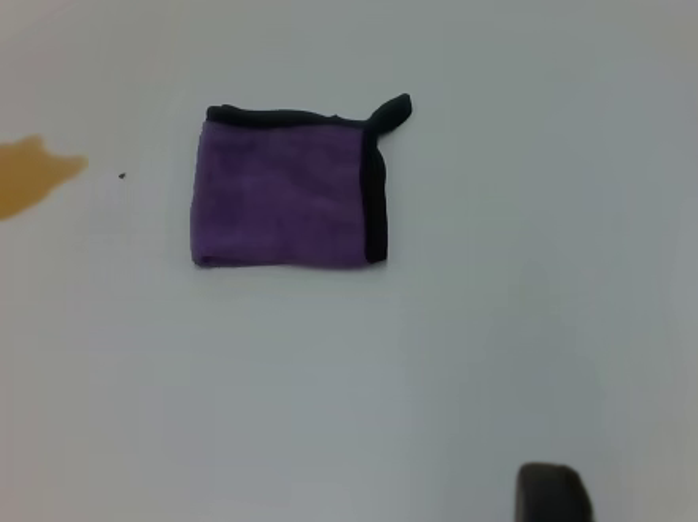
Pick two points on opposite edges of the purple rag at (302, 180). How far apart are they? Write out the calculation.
Actual span ≈ 11.2 cm
Edge pixels: (195, 179), (384, 182)
Apparent span = √((384 - 195)² + (182 - 179)²) = 189 px
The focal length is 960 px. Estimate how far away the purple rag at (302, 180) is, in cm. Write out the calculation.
Distance = focal length · actual span / apparent span = 960 · 11.2 / 189 = 56.9 cm
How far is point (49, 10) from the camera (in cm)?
66.5
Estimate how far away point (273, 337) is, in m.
0.53
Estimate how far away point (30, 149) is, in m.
0.60
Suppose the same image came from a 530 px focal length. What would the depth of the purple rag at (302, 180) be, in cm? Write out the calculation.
Distance = focal length · actual span / apparent span = 530 · 11.2 / 189 = 31.4 cm
